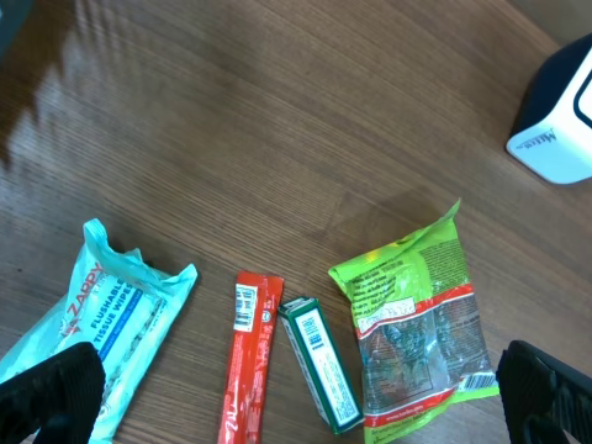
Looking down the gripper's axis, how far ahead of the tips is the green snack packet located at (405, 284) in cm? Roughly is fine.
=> 18 centimetres.
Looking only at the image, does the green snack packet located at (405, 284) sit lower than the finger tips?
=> No.
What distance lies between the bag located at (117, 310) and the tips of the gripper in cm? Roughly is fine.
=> 18 centimetres.
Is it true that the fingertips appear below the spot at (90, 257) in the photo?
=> Yes.
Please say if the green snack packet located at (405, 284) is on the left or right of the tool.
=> Right.
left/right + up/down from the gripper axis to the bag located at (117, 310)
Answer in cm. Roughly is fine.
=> Left 11 centimetres / down 8 centimetres.
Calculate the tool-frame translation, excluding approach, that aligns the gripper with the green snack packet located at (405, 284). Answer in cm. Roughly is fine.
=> Right 8 centimetres / down 10 centimetres.
